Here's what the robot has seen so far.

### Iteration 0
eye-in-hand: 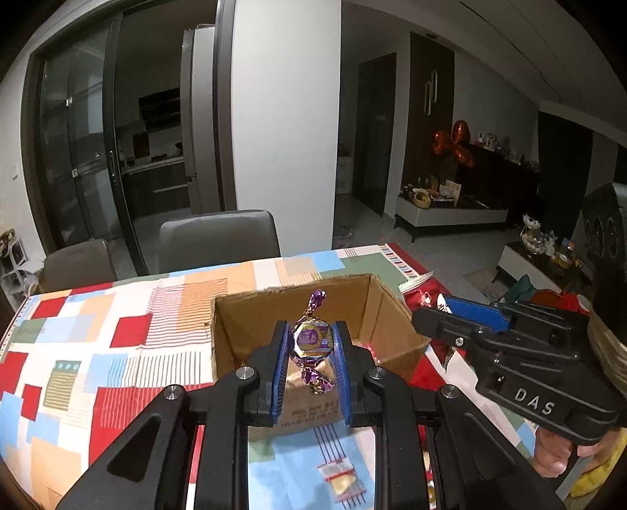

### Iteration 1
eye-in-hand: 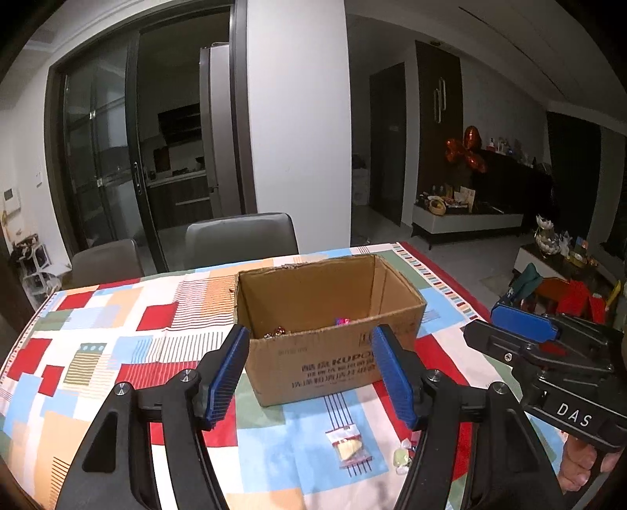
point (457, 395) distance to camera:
6 centimeters.
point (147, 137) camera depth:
257 centimeters.
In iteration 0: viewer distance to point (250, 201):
132 centimeters.
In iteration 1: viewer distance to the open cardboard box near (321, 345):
26 centimeters.
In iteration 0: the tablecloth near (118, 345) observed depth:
37 centimeters.
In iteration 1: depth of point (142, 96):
218 centimeters.
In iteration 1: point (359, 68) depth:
261 centimeters.
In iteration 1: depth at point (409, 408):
7 centimeters.
